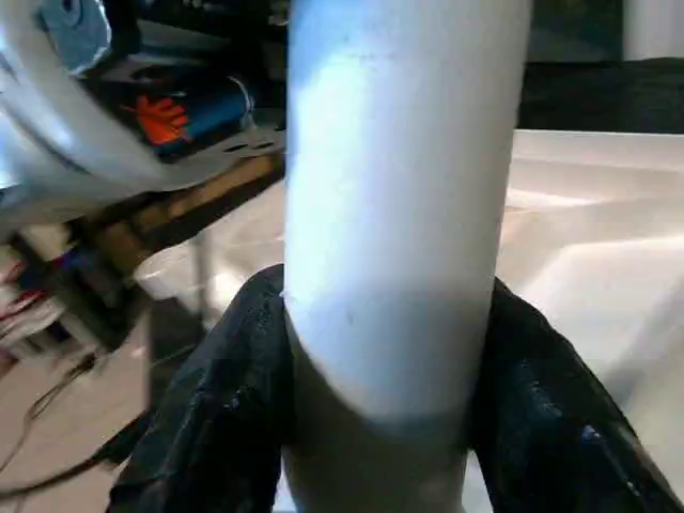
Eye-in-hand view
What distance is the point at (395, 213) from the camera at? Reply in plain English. Estimated at 6.8 centimetres.
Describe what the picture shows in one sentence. A smooth white cylindrical object is held between two black gripper fingers, with a white tray-like surface behind it and a blurry, cluttered floor area with cables to the left.
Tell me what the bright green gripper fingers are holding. The fingers are black, not green; they hold a white cylindrical object.
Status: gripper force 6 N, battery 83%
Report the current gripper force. 6 N
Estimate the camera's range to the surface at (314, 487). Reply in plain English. Maybe 8.7 centimetres.
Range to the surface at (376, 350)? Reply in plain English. The camera is 7.4 centimetres from the surface at (376, 350).
